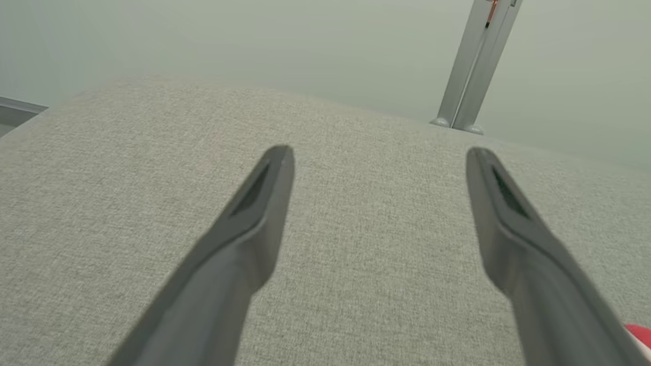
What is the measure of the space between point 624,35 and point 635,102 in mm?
131

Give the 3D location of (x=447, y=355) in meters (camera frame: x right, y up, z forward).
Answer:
(0.069, -0.096, 0.244)

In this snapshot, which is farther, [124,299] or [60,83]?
[60,83]

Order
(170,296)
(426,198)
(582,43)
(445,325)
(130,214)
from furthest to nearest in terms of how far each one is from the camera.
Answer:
(582,43) → (426,198) → (130,214) → (445,325) → (170,296)

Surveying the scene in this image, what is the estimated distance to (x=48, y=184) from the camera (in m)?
0.32

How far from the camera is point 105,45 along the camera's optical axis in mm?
828

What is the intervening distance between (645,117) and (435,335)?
72.8cm

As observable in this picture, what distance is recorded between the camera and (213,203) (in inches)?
12.46

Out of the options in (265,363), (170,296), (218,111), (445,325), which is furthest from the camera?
(218,111)

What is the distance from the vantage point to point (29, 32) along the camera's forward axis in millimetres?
839

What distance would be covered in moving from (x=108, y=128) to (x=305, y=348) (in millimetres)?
266

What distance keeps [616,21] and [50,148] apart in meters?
0.79

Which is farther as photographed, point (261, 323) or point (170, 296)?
point (261, 323)

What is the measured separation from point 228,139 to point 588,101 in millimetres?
662

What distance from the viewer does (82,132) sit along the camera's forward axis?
378mm

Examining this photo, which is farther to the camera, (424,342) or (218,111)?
(218,111)

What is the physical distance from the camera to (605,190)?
413mm

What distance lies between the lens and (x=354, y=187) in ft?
1.15

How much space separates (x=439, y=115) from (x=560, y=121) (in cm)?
22.6

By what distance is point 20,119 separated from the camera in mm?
955

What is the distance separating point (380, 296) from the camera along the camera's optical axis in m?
0.27

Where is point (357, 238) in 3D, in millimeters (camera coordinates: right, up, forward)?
(23, -38, 305)

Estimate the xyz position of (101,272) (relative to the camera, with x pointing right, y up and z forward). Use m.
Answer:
(-0.127, -0.050, 0.263)
